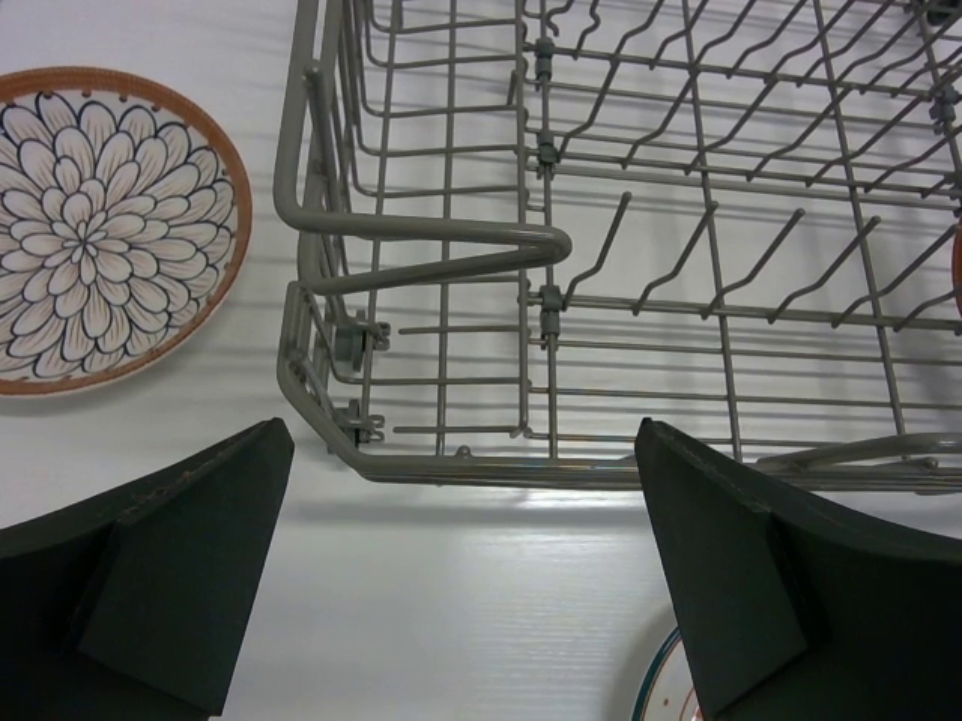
> From the camera's view, is the gripper positioned to the right of the flower-patterned plate at pixel column 125, row 188? (Y/N)
Y
> Which way, right or left, must a person slide the dish rack at pixel column 743, row 161 in this image to put it in line with the gripper?
left
